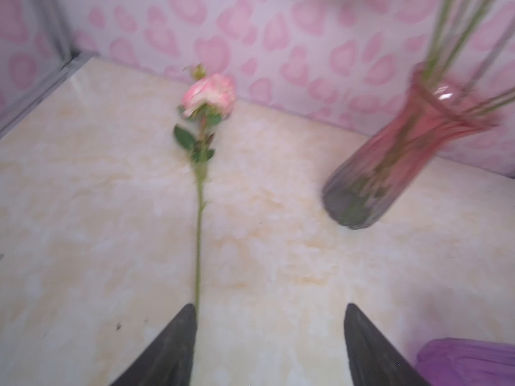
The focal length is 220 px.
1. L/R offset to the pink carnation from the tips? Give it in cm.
left: 9.0 cm
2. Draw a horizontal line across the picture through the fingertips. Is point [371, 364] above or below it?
below
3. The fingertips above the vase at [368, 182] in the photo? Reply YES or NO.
NO
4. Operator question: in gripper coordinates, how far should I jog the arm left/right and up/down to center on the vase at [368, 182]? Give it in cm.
right: 14.2 cm / down: 3.6 cm
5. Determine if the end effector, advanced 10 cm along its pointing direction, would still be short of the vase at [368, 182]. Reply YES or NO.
YES
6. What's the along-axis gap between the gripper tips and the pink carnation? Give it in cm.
33.0 cm
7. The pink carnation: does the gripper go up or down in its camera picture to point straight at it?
up
